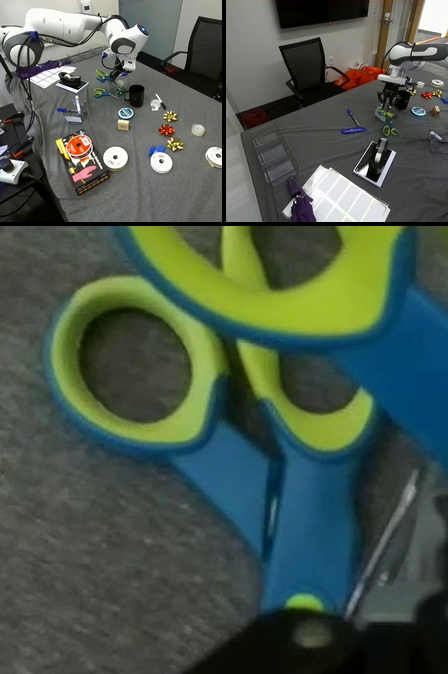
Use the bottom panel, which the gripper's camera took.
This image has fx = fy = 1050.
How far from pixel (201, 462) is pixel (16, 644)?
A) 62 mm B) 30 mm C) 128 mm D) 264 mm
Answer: A
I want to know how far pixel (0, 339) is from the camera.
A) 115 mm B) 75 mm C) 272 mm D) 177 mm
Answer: C
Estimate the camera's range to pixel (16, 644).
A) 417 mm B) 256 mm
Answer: B
